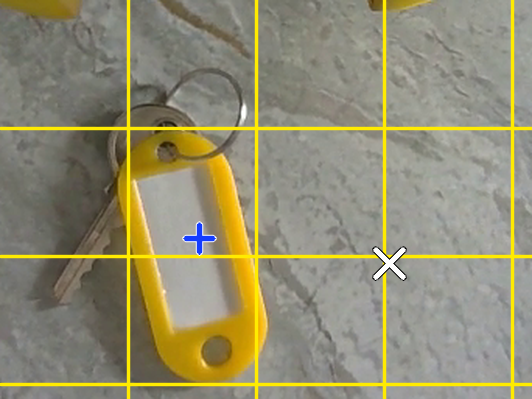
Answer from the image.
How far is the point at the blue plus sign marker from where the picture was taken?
4.6 inches
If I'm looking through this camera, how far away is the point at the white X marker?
5.0 inches
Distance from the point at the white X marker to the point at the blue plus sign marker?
1.6 inches
